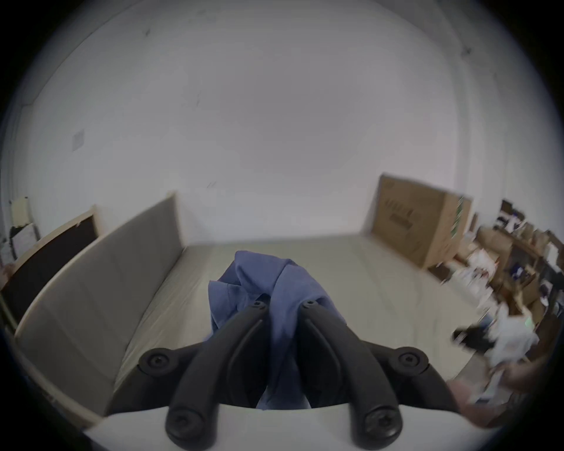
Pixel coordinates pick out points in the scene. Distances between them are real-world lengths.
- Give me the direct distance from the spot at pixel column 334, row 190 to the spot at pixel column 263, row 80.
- 89.7 centimeters
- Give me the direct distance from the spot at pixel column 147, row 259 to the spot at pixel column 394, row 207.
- 153.6 centimeters
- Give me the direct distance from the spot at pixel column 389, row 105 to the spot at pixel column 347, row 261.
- 127.0 centimeters
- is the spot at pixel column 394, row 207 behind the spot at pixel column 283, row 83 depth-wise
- yep
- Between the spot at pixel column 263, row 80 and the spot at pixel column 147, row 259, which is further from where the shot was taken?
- the spot at pixel column 263, row 80
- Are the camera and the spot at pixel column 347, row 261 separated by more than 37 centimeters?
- yep
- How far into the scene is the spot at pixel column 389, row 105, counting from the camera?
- 91.8 centimeters
